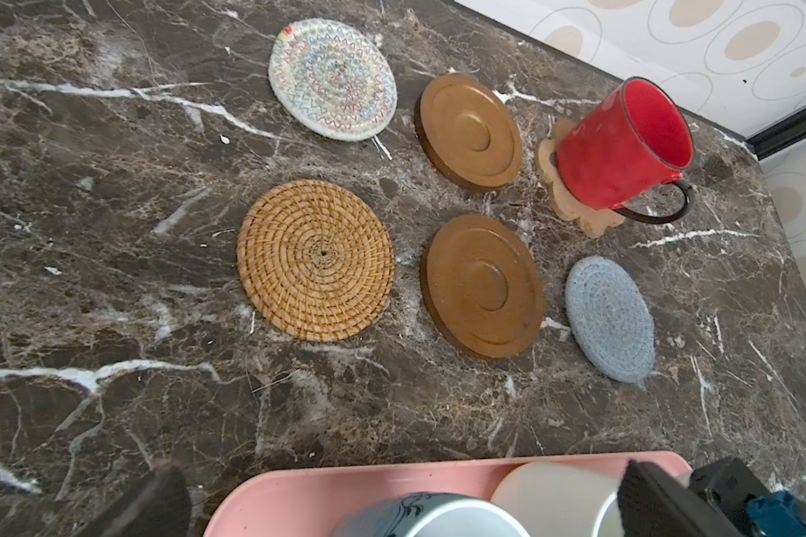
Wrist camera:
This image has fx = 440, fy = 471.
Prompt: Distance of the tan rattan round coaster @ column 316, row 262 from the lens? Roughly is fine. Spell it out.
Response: eleven inches

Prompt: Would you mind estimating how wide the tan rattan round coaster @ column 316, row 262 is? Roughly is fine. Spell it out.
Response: four inches

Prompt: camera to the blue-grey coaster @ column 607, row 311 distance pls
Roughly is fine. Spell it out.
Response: sixteen inches

